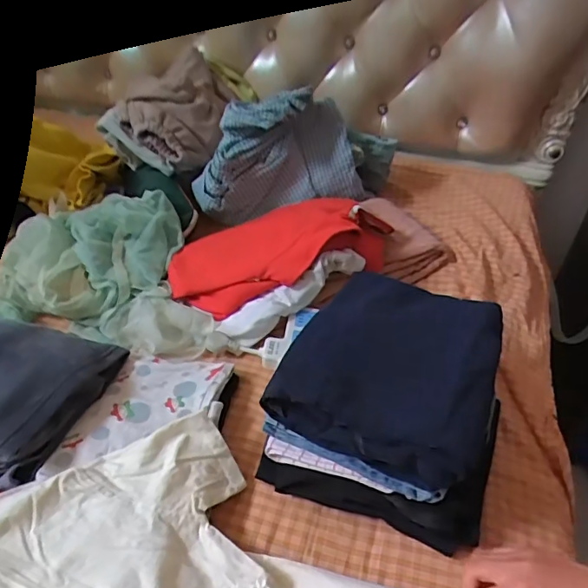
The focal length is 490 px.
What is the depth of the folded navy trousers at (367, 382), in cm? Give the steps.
Edges: (265, 388), (484, 443)
True size ≈ 25.4 cm
Size in pixels = sqrt((484 - 265)^2 + (443 - 388)^2) = 226 px
Depth = focal length * true size / size in pixels = 490 * 25.4 / 226 = 55.1 cm
